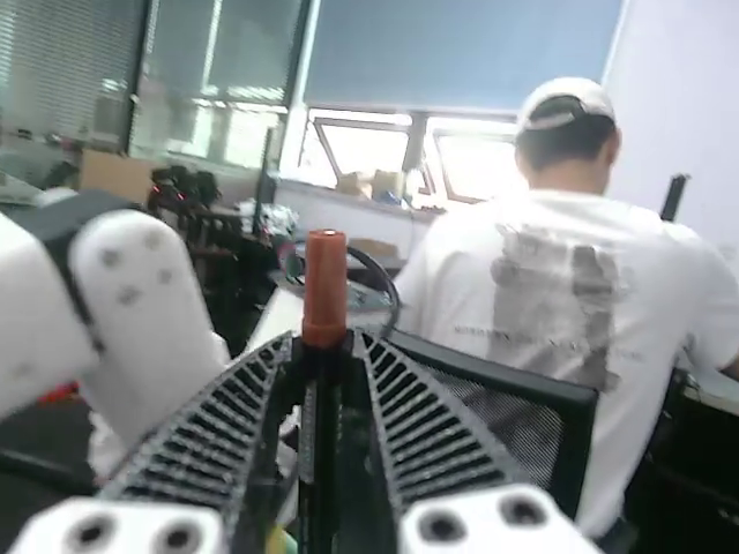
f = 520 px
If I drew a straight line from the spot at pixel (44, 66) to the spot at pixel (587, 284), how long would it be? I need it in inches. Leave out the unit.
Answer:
106.9
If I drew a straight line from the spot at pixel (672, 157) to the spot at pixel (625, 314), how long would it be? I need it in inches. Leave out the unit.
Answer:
57.5
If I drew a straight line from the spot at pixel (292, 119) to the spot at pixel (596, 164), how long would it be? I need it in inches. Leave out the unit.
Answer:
103.3
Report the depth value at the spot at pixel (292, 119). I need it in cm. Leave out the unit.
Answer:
315.7
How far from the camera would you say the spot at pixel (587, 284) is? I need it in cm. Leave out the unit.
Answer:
67.3
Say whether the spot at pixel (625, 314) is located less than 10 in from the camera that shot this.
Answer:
No.
